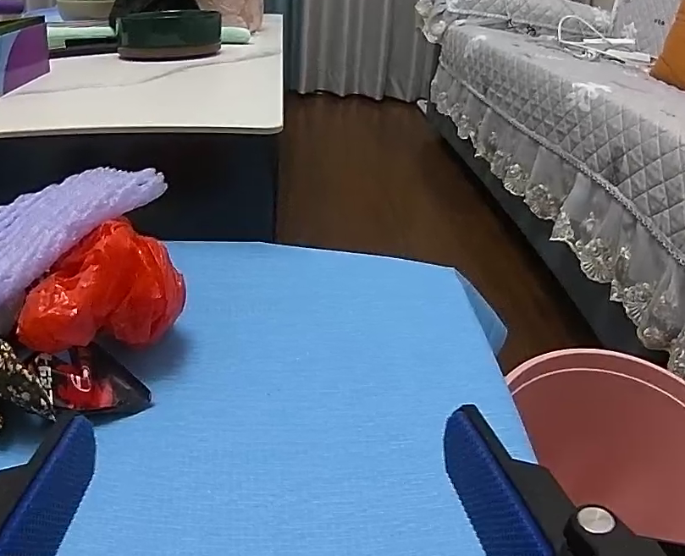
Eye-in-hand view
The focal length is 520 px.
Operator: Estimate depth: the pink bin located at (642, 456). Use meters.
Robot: 0.392 m
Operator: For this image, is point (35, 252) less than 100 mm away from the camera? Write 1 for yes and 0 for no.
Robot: 0
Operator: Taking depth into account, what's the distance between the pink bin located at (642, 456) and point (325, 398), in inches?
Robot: 12.5 in
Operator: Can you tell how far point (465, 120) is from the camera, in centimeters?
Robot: 135.6 cm
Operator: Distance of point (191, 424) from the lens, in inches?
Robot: 9.9 in
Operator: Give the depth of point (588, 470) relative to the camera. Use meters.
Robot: 0.428 m
